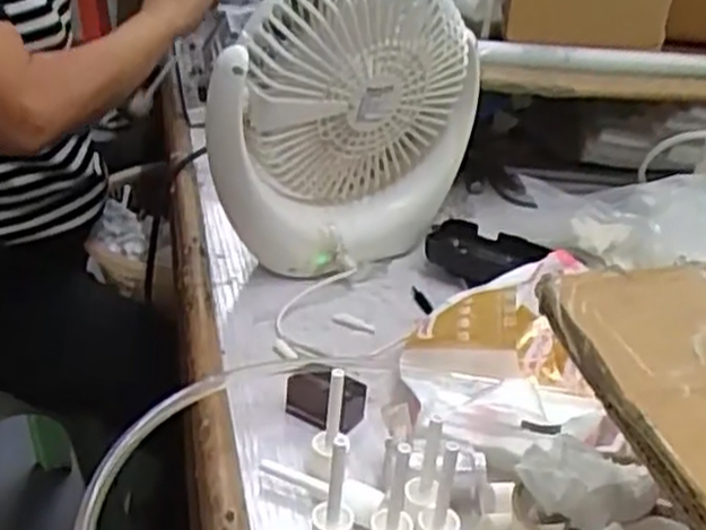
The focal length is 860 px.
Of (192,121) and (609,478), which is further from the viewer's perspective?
(192,121)

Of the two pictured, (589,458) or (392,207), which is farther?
(392,207)

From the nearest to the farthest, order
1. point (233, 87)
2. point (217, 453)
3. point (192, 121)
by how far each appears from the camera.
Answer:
point (217, 453) < point (233, 87) < point (192, 121)

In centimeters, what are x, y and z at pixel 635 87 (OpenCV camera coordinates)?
(23.6, -14.8, 72.0)

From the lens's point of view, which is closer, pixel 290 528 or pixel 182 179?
pixel 290 528

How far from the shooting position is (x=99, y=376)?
2.907ft

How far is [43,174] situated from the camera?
899mm

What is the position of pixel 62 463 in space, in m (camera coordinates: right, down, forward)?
(-0.489, 0.335, 1.452)

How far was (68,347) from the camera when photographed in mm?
883

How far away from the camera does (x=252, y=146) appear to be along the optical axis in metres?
0.563

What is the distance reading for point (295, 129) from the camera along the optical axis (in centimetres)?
55.6

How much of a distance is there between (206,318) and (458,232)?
0.204 metres

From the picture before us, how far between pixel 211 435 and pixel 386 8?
312mm

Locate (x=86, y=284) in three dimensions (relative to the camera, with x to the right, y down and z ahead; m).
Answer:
(-0.286, 0.021, 0.921)

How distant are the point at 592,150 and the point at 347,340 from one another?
406 millimetres

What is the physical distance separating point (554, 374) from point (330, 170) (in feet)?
0.693

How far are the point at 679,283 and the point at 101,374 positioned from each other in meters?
0.662

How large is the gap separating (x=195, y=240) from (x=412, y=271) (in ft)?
0.533

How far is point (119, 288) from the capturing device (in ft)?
3.125

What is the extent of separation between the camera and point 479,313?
489 mm

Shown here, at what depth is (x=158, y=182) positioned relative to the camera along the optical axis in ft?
3.615

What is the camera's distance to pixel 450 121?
0.622 meters

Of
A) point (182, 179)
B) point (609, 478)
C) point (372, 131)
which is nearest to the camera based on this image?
point (609, 478)
